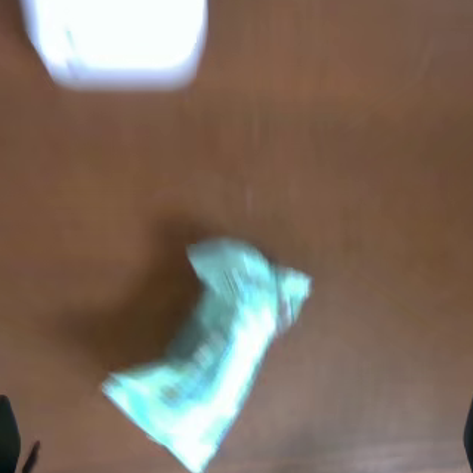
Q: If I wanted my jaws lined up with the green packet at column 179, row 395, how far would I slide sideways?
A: Maybe 3.1 cm left.
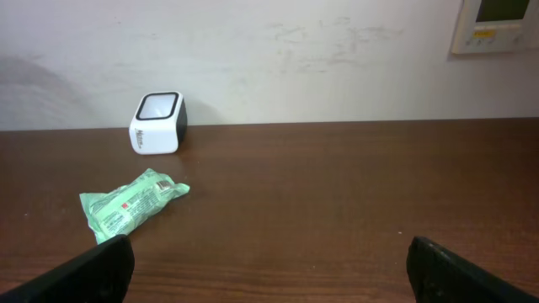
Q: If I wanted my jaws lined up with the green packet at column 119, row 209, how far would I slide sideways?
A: Maybe 16.9 cm left.
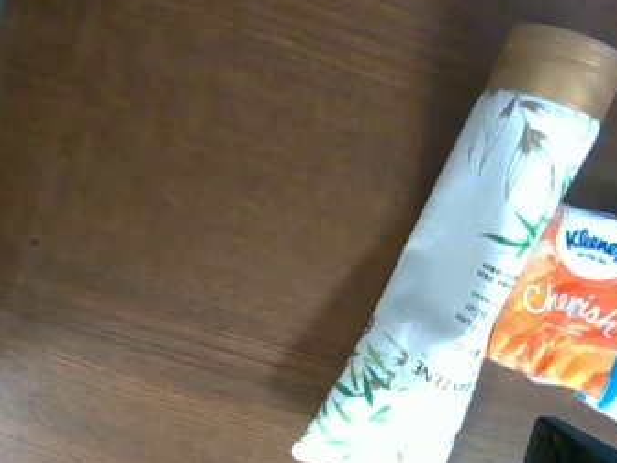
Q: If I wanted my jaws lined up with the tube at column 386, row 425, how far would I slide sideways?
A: Maybe 6.7 cm right.
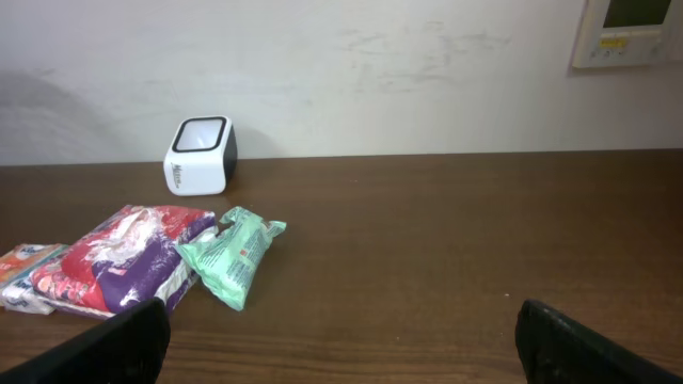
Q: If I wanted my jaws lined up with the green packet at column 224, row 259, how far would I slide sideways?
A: Maybe 11.0 cm left.
